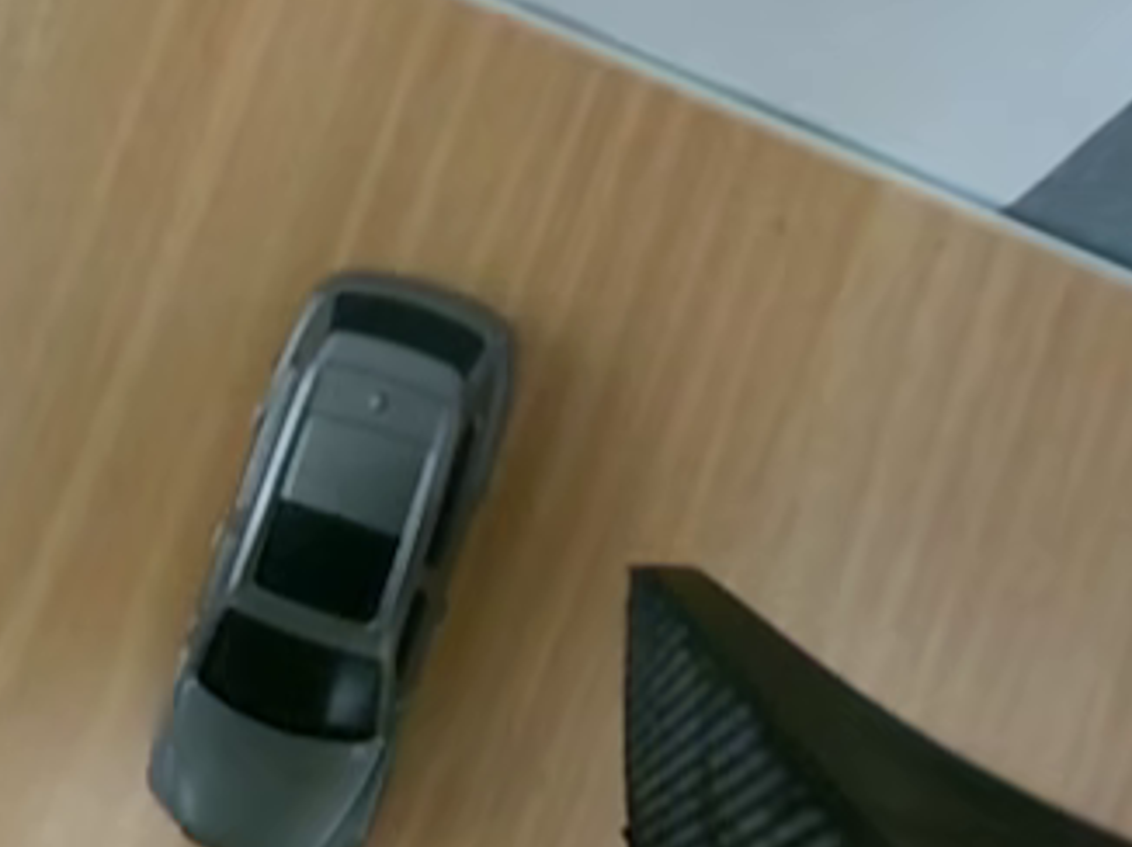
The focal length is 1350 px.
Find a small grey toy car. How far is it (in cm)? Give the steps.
Location: (324, 567)
Opposite edges: (221, 534), (441, 609)
Span in pixels = sqrt((441 - 221)^2 + (609 - 534)^2) = 232 px
True span ≈ 2.5 cm
Distance from the camera = focal length * true span / span in pixels = 1350 * 2.5 / 232 = 14.5 cm
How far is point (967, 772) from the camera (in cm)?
7.7
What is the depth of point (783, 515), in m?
0.163
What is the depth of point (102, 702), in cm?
16.0
